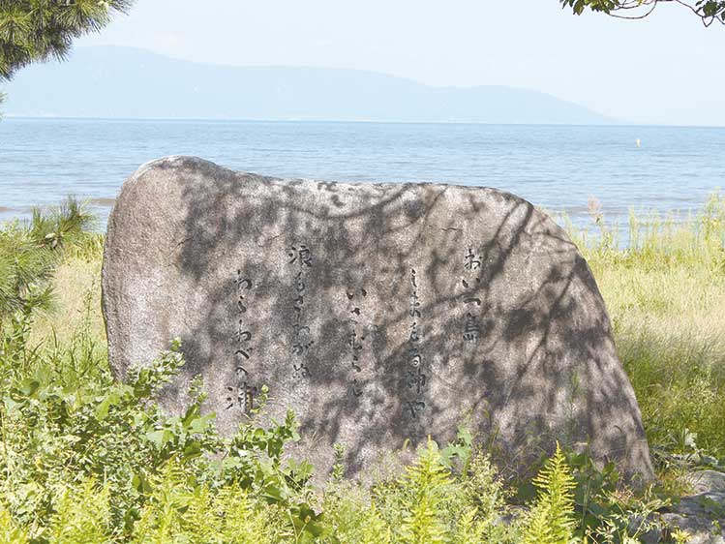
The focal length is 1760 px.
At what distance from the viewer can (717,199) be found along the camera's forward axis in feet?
78.9

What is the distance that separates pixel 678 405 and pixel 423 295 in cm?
272

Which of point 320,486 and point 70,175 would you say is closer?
point 320,486

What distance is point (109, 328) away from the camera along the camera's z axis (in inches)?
354

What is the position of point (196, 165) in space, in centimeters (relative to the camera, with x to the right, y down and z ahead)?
(-87, -56, 916)

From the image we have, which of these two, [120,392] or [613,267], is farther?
[613,267]

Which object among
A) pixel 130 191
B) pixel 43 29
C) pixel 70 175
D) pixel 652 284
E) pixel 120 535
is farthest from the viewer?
pixel 70 175

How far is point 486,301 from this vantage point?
9469 millimetres

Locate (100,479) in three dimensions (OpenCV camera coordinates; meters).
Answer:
(-1.00, 0.79, 6.70)

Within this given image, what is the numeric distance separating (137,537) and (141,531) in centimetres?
10

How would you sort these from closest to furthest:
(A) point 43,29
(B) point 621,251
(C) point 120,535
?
(C) point 120,535 → (A) point 43,29 → (B) point 621,251

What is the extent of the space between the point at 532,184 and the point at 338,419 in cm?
5018

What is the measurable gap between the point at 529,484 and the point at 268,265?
1.79 m

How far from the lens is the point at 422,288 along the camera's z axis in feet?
30.7

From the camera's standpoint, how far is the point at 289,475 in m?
8.21

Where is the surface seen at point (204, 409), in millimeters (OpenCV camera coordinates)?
(-820, 717, 9125)

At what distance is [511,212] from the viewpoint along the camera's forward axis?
955cm

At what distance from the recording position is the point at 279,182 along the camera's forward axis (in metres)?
9.34

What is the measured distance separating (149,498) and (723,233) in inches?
682

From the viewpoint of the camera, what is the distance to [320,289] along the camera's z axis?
30.2 feet

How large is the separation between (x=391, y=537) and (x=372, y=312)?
3.15 m

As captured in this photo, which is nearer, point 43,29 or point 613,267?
point 43,29

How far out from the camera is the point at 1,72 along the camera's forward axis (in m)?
11.7
